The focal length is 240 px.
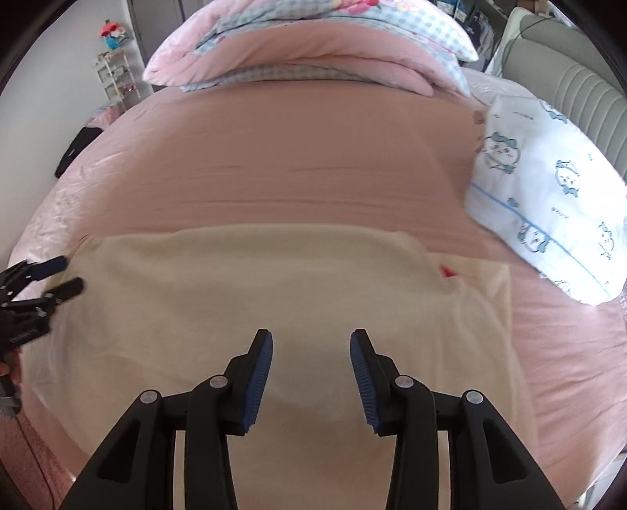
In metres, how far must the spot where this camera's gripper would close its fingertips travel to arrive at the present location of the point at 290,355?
0.032

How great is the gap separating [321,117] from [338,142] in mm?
95

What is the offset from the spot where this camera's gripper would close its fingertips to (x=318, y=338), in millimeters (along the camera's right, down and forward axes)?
(3, 7, 28)

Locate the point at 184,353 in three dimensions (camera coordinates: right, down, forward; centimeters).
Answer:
(-9.3, 5.9, 15.3)

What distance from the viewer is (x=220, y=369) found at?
0.148 metres

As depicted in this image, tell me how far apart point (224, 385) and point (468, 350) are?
0.518 feet

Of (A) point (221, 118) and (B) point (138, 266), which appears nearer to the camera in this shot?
(B) point (138, 266)

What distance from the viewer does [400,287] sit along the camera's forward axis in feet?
0.563

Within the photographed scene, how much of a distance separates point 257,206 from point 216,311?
0.110 metres

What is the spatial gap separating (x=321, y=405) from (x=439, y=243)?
15.9cm

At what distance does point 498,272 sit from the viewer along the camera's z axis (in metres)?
0.169

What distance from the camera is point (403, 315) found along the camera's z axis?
160mm

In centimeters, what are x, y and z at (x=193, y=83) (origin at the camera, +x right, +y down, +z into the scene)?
(-38.0, -60.8, 53.2)

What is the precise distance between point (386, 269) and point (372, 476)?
0.486 ft

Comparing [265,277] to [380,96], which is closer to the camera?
[265,277]

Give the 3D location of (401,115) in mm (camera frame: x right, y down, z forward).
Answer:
(151, -266, 328)

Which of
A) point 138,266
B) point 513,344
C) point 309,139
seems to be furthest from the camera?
point 309,139

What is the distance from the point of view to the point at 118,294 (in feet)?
0.603

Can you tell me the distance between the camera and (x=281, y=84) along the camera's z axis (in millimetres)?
457

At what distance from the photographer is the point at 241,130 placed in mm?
324

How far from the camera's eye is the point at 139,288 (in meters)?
0.185

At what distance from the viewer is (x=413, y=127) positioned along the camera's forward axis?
30.3 cm

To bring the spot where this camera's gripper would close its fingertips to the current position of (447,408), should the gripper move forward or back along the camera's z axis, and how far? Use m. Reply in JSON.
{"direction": "back", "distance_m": 0.067}

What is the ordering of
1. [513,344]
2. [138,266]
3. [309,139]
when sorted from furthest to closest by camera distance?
[309,139] → [138,266] → [513,344]

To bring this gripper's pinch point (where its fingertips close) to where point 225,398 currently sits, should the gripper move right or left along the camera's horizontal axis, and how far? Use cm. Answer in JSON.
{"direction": "left", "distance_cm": 2.9}

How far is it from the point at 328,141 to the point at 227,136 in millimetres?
163
